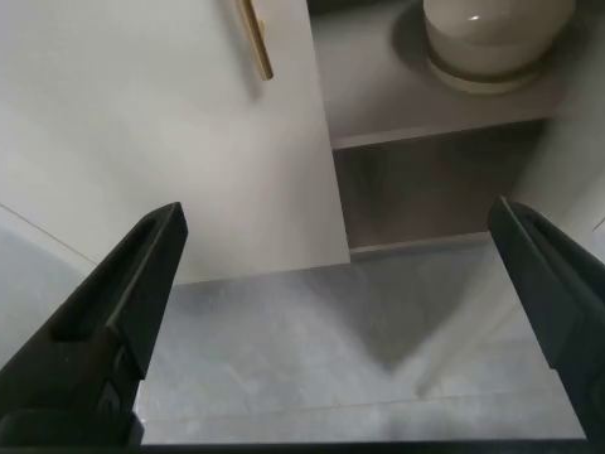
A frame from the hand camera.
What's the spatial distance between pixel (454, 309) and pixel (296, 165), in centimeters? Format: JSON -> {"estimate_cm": 45.3}
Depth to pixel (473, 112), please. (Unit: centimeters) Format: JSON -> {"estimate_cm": 46.1}
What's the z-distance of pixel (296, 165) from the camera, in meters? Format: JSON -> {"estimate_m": 0.425}
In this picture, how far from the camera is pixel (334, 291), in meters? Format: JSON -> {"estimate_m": 0.762}
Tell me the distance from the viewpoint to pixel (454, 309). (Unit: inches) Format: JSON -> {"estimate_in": 28.4}
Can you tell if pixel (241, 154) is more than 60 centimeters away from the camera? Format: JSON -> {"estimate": false}
